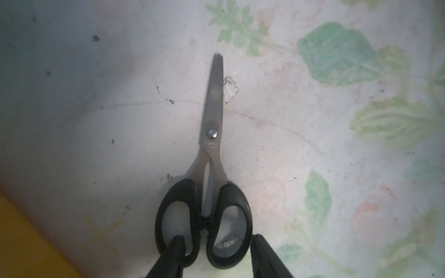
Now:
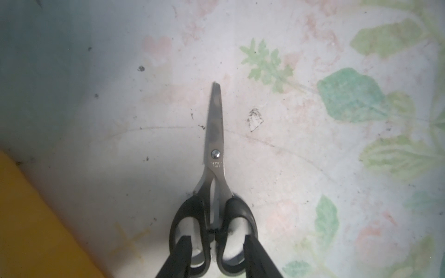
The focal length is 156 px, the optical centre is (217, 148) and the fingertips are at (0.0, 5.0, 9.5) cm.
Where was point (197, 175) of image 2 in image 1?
[172, 157]
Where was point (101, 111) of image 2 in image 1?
[56, 91]
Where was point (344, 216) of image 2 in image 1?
[337, 192]
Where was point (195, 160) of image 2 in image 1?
[166, 139]
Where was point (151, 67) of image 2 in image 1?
[106, 36]
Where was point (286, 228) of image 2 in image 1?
[273, 209]
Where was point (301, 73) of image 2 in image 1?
[278, 31]
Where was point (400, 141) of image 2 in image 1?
[396, 103]
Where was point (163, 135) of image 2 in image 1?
[127, 113]
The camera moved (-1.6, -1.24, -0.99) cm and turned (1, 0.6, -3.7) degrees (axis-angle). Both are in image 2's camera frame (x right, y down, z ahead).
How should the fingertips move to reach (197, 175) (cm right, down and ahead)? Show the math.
Match in image 1: (172, 157)
Lens distortion: small
Without the rotation = (172, 157) rotated by (-1, -0.6, 3.7) degrees = (170, 157)
Shift in x = 170 - 197 = -27 px
Pixels from centre = 170 - 217 = -47 px
Depth = (focal length × move right - pixels from centre × move ahead) / shift = (156 × (-1.6) - (-47) × (-0.99)) / (-27) = (-249.6 - 46.53) / (-27) = -296.13 / (-27) = 11.0 cm
Right of the camera = (x - centre x) × depth / focal length = (197 - 217) × 11.0 / 156 = -1.4 cm
Down from the camera = (y - centre y) × depth / focal length = (175 - 148) × 11.0 / 156 = 1.9 cm
Offset = (right, down, depth) - fingertips = (-1.4, 1.9, 11.0) - (0.0, 5.0, 9.5) = (-1.4, -3.1, 1.5) cm
Is that point where the fingertips would close? no
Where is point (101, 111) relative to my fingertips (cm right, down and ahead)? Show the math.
Match in image 1: (56, 91)
Lens distortion: small
Without the rotation = (56, 91) rotated by (-1, -0.6, 3.7) degrees = (58, 83)
Shift in x = 58 - 101 = -43 px
Pixels from centre = 58 - 217 = -159 px
Depth = (focal length × move right - pixels from centre × move ahead) / shift = (156 × (-1.6) - (-159) × (-0.99)) / (-43) = (-249.6 - 157.41) / (-43) = -407.01 / (-43) = 9.5 cm
Right of the camera ≈ -7.0 cm
Down from the camera ≈ -2.1 cm
Offset = (right, down, depth) - fingertips = (-7.0, -2.1, 9.5) - (0.0, 5.0, 9.5) = (-7.0, -7.1, 0.0) cm
Is that point where the fingertips would close? no
